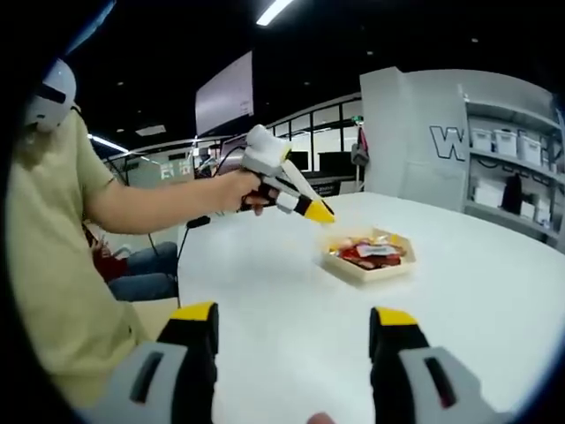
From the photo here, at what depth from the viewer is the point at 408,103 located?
1.784 metres

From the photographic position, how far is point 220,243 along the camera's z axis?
0.491 meters

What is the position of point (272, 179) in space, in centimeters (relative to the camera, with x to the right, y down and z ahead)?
(-3.1, -6.9, 29.2)

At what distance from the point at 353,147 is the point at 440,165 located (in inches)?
53.58

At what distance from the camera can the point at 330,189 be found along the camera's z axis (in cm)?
254.2

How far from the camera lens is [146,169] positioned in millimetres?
3924

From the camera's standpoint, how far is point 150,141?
399.2cm

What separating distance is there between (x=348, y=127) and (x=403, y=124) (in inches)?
63.95

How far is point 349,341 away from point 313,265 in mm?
195

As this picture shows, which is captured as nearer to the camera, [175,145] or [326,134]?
[326,134]

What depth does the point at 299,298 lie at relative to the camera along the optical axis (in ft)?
0.913

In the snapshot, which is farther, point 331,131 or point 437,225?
point 331,131

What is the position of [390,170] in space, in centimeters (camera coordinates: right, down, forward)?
(140.3, -74.4, 228.3)

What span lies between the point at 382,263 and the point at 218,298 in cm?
30.4

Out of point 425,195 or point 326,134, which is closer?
point 425,195

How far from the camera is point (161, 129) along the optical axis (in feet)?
12.220

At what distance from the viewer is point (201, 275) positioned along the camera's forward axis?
339mm

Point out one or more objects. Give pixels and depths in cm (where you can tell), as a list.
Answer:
- pale yellow shirt [54, 265]
- tray [370, 269]: 31.2 cm
